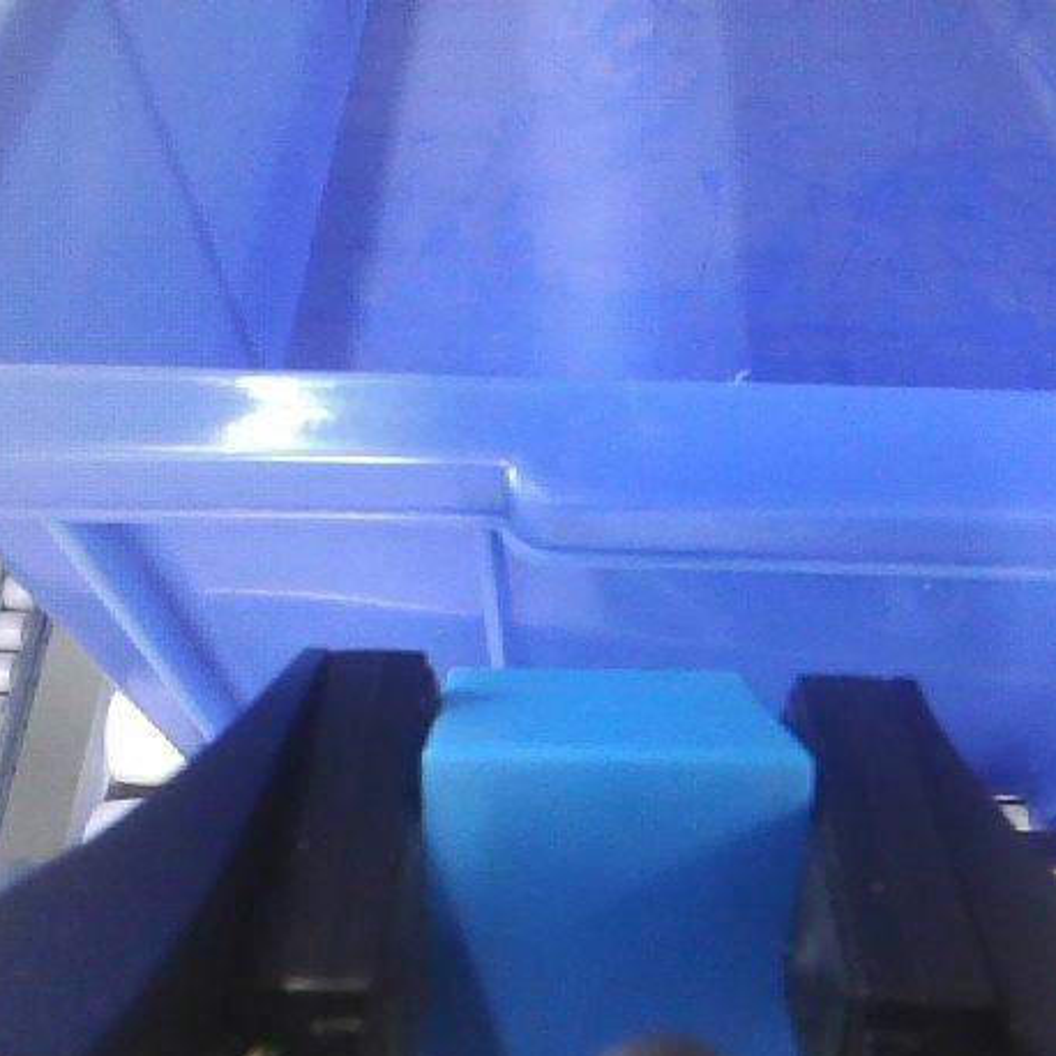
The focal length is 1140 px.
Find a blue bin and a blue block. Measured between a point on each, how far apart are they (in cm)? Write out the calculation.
Blue bin: pixel (605, 473), depth: about 16.2 cm
Blue block: pixel (619, 886), depth: about 9.9 cm
Gap in the image plane: about 3.7 cm
Depth gap = 16.2 - 9.9 = 6.3 cm
Straight-line distance = sqrt(gap in the image plane^2 + depth gap^2) = sqrt(3.7^2 + 6.3^2) = 7.3 cm
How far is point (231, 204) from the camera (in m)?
0.33
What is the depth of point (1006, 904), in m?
0.08
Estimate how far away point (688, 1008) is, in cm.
10.2
